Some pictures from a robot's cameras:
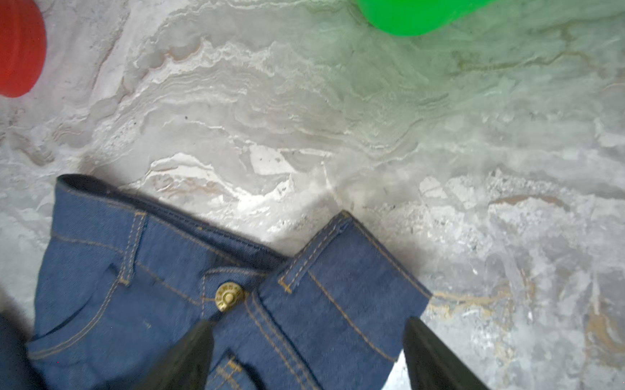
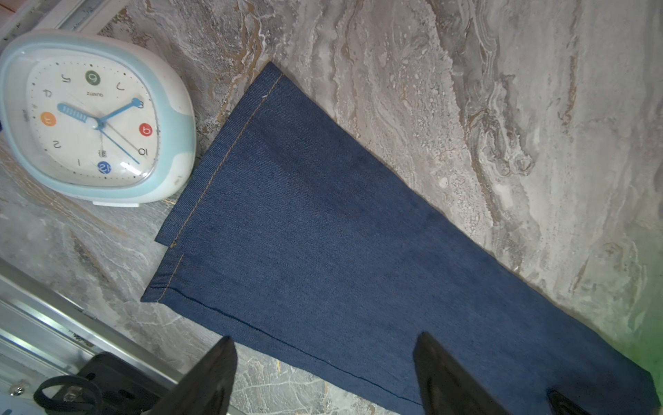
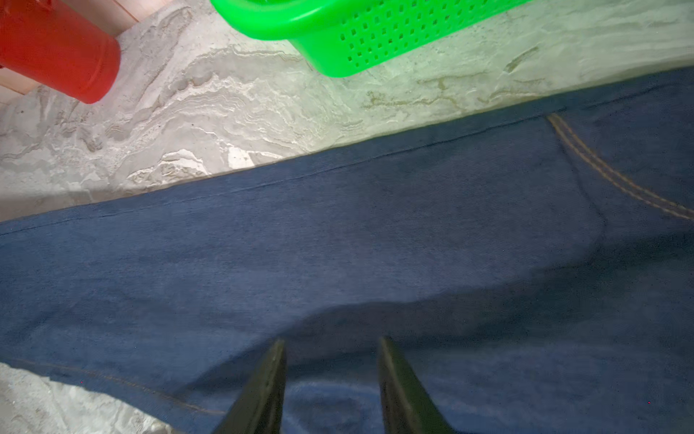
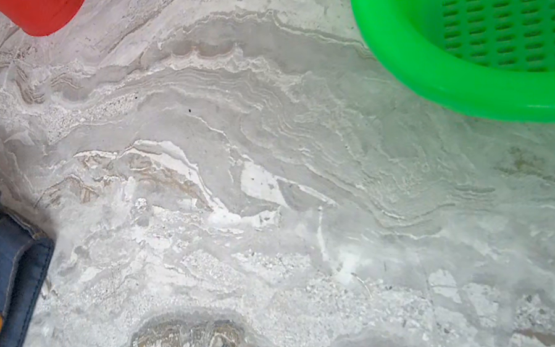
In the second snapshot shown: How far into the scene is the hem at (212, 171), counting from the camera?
19.6 cm

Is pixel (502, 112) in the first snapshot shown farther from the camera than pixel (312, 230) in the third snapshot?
no

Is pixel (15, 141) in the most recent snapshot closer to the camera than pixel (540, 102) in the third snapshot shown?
no

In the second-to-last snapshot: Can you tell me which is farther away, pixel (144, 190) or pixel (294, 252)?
pixel (144, 190)

